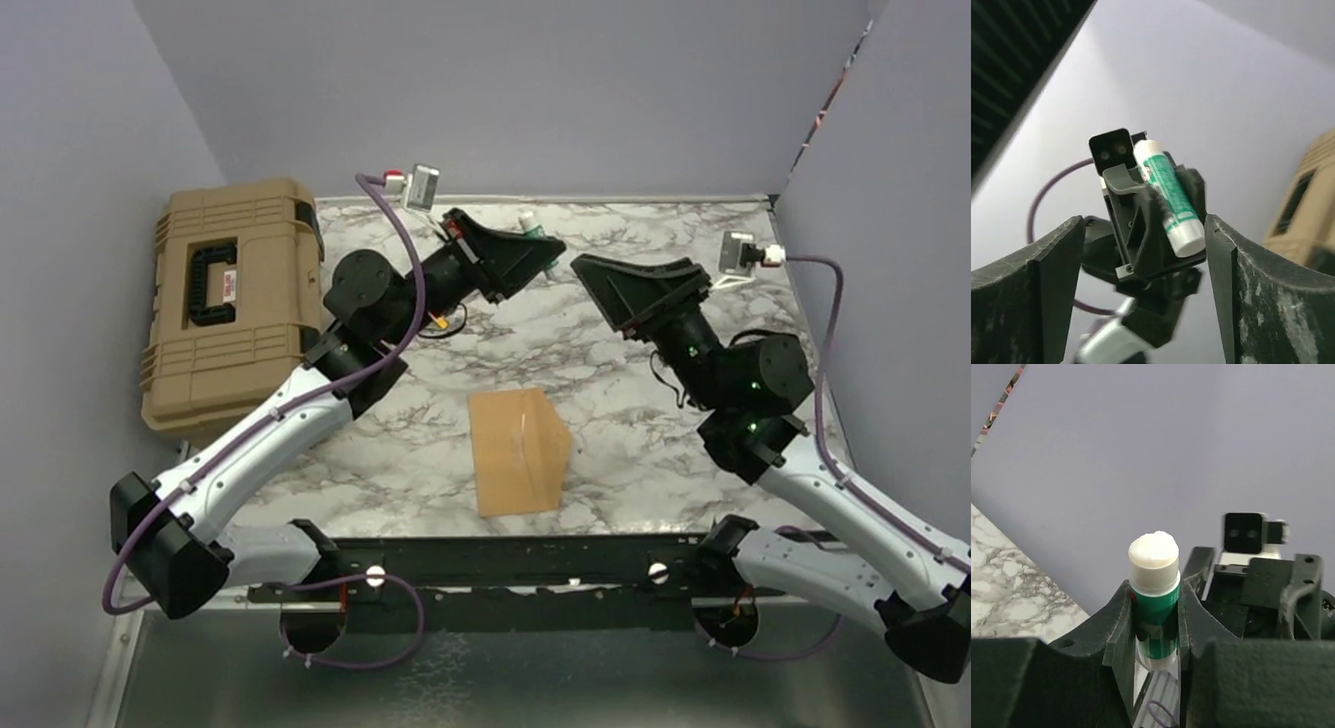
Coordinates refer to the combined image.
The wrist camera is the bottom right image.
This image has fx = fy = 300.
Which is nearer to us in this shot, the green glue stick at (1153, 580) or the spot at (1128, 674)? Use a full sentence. Measured from the camera, the closer of the green glue stick at (1153, 580) and the spot at (1128, 674) is the spot at (1128, 674).
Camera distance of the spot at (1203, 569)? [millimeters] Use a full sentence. The distance from the camera to the spot at (1203, 569) comes out to 254 mm.
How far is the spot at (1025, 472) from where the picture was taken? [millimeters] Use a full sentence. The camera sees the spot at (1025, 472) at a depth of 794 mm.
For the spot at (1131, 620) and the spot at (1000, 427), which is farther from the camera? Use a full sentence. Comparing the spot at (1131, 620) with the spot at (1000, 427), the object at greater depth is the spot at (1000, 427).
